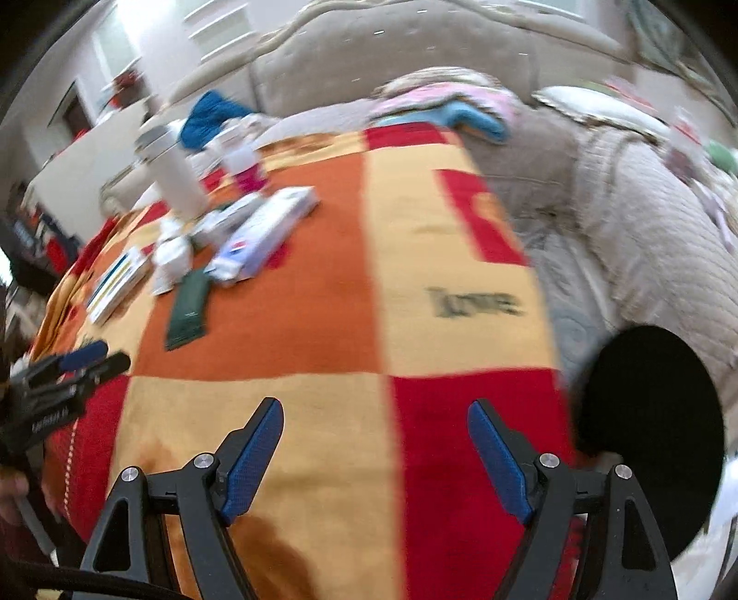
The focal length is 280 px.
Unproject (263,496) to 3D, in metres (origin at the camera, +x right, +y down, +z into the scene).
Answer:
(-0.058, 0.091, 0.126)

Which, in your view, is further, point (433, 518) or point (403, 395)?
point (403, 395)

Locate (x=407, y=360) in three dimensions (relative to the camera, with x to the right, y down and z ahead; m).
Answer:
(0.020, 0.018, 0.159)

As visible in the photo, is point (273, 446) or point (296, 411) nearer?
point (273, 446)

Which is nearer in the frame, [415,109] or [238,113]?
[415,109]

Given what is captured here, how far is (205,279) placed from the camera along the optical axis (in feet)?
0.766

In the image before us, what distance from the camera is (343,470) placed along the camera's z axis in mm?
127

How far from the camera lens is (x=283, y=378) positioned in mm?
167

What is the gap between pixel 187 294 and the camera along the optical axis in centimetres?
22.6

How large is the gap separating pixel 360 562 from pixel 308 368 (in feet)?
0.374

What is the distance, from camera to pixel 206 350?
0.198 m

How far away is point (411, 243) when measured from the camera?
0.696 ft

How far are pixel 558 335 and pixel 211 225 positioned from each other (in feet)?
2.649

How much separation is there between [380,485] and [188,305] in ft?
0.709

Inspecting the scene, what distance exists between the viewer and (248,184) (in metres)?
0.323

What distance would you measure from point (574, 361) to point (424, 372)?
68.4 centimetres

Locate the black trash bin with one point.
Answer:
(654,424)

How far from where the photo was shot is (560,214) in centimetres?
87.2
